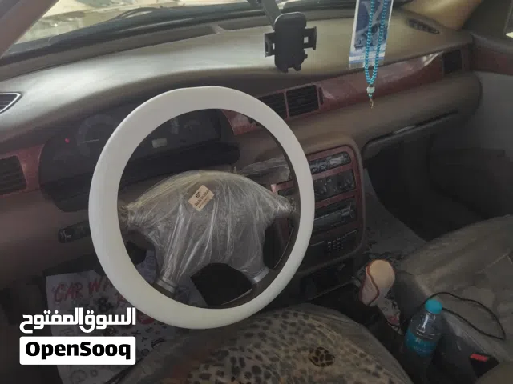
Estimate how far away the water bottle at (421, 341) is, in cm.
97.0
